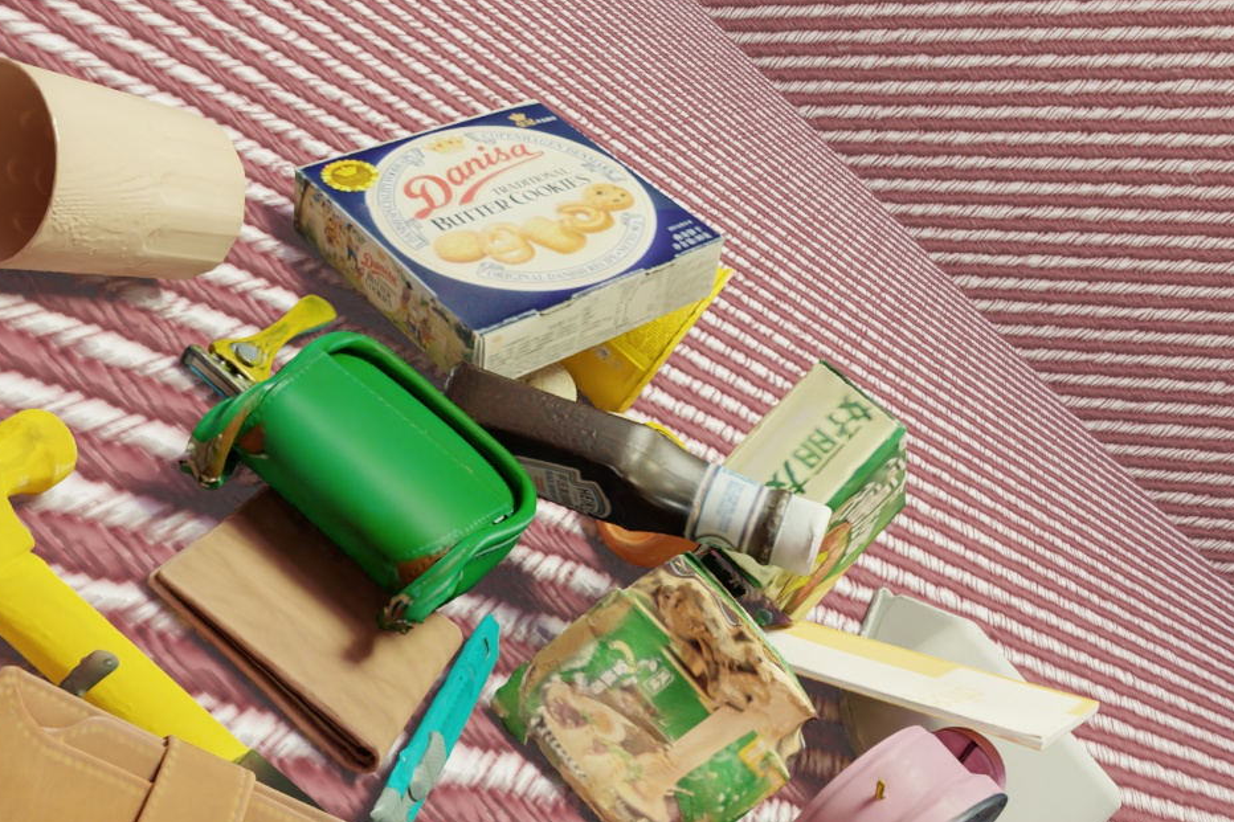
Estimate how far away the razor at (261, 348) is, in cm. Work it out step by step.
Opposite edges: (190, 372), (336, 311)
Actual span parallel to the image plane ~ 8.0 cm
Span in pixels = sqrt((336 - 190)**2 + (372 - 311)**2) = 158 px
Focal length ~ 1210 px
Depth = focal length * actual span / span in pixels = 1210 * 8.0 / 158 = 61.3 cm
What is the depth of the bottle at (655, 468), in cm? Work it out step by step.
Opposite edges: (444, 392), (826, 530)
Actual span parallel to the image plane ~ 19.8 cm
Span in pixels = sqrt((826 - 444)**2 + (530 - 392)**2) = 406 px
Depth = focal length * actual span / span in pixels = 1210 * 19.8 / 406 = 59.0 cm
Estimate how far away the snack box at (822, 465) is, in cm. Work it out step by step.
Opposite edges: (884, 408), (726, 585)
Actual span parallel to the image plane ~ 14.2 cm
Span in pixels = sqrt((884 - 726)**2 + (585 - 408)**2) = 237 px
Depth = focal length * actual span / span in pixels = 1210 * 14.2 / 237 = 72.5 cm
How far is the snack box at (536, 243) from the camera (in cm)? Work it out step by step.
Opposite edges: (296, 175), (722, 245)
Actual span parallel to the image plane ~ 25.1 cm
Span in pixels = sqrt((722 - 296)**2 + (245 - 175)**2) = 432 px
Depth = focal length * actual span / span in pixels = 1210 * 25.1 / 432 = 70.3 cm
